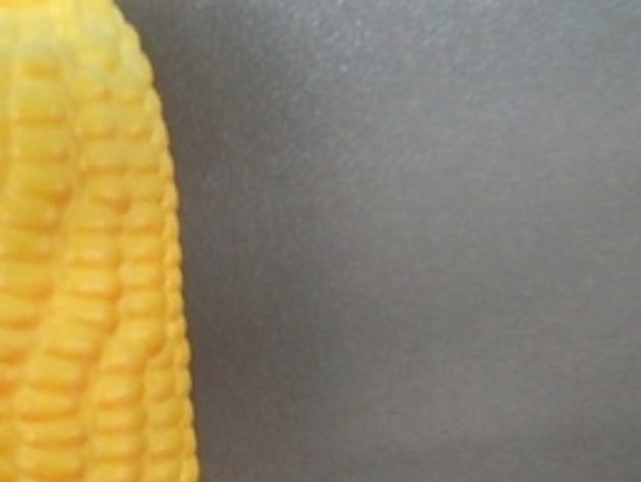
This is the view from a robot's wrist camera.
* **the spot at (158, 473) distance from the spot at (512, 11) (millimetres):** 87
* **nearer to lens (the spot at (400, 345) / the spot at (8, 231)):** spot at (8, 231)
* **the spot at (270, 216) depth (from camera) (millimetres):** 153
* **the spot at (130, 250) distance to camera (millimetres):** 119
* **the spot at (512, 11) depth estimate (millimetres):** 155
* **camera depth of the spot at (158, 473) (millimetres):** 124
* **the spot at (352, 448) depth estimate (millimetres):** 162
